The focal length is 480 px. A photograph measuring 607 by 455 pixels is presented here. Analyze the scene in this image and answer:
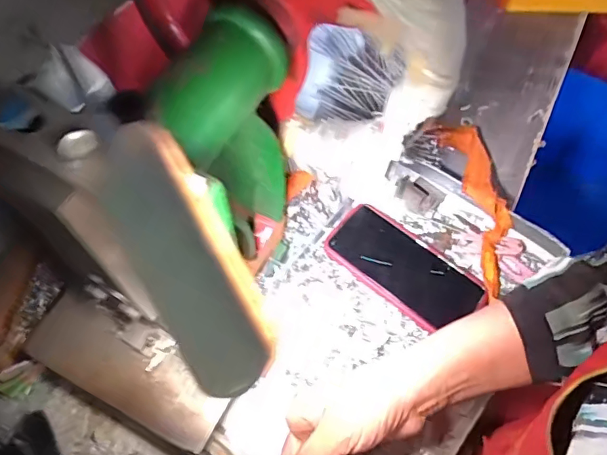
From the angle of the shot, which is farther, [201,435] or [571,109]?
[571,109]

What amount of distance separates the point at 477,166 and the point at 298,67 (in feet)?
0.812

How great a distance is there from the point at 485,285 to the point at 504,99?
0.280 m

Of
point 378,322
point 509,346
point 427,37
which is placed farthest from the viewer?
point 378,322

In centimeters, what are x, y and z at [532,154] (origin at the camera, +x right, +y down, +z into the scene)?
(27.9, -8.9, 58.7)

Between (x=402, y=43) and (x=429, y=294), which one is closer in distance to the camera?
(x=402, y=43)

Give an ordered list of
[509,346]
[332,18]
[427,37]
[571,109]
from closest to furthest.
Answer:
[427,37] < [332,18] < [509,346] < [571,109]

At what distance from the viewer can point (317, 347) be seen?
1.465 feet

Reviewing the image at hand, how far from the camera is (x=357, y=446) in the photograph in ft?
1.006

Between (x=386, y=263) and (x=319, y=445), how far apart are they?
21.5 cm

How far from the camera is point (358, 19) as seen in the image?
0.293m

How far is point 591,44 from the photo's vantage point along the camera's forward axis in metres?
0.951

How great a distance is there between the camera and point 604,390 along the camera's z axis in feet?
0.865

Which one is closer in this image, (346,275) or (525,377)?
(525,377)

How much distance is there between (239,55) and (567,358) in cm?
30.5

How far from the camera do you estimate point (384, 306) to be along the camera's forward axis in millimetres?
472

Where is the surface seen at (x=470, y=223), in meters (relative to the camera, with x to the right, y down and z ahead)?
(0.182, -0.005, 0.526)

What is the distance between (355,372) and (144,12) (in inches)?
14.13

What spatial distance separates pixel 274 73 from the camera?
1.062 feet

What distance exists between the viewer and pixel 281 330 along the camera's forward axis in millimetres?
451

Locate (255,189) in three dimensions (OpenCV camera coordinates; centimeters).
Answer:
(-4.5, -3.6, 45.4)

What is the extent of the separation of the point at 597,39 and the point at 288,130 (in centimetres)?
82.9

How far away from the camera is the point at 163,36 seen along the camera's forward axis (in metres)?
0.408
